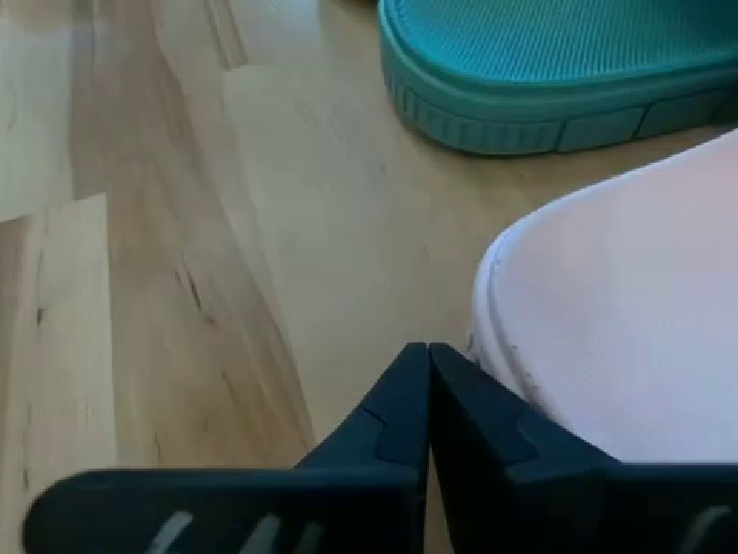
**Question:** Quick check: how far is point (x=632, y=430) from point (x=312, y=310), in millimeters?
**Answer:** 76 mm

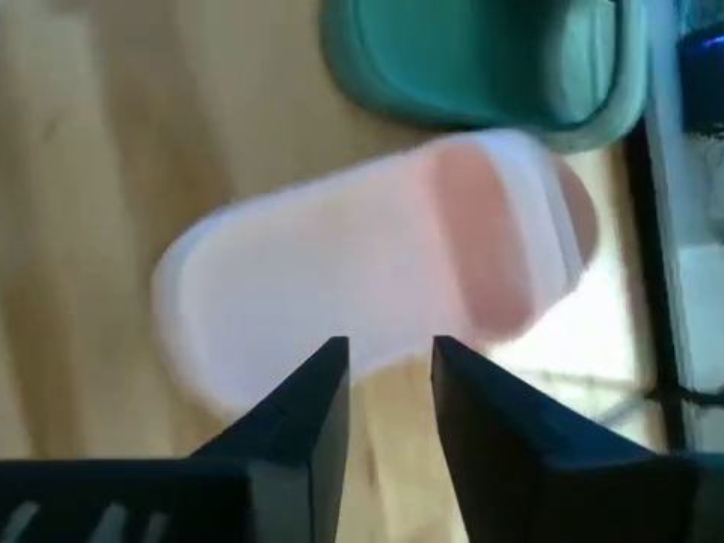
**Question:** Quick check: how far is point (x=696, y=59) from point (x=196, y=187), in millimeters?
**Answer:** 2740 mm

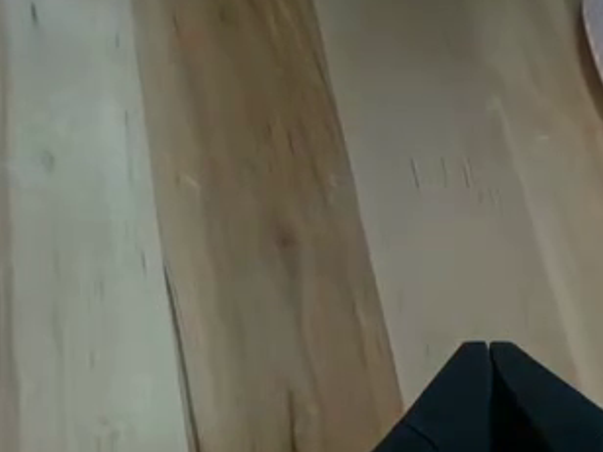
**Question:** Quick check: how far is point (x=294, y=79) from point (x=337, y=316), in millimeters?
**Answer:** 59 mm

